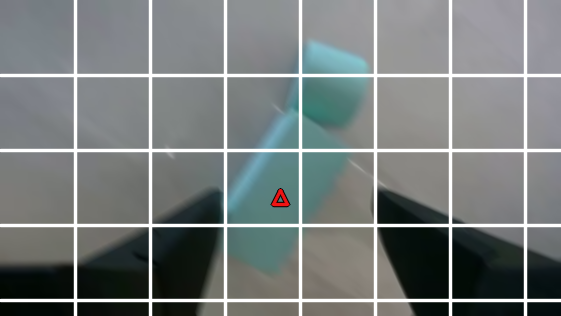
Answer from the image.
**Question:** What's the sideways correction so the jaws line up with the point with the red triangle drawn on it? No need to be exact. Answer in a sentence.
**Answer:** It's 1 centimetre to the left.

